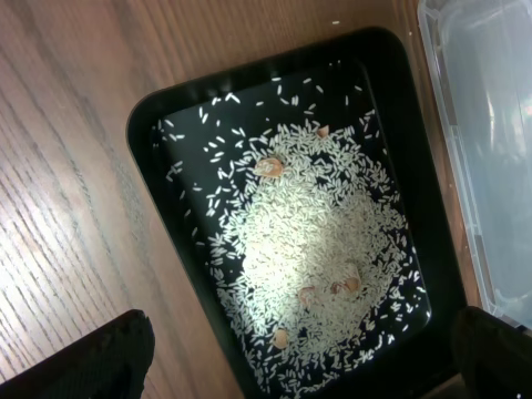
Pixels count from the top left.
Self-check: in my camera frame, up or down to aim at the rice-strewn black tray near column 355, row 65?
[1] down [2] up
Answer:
2
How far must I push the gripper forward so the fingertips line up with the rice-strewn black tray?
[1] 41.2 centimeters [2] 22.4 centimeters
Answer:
2
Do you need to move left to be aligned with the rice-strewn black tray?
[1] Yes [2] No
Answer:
2
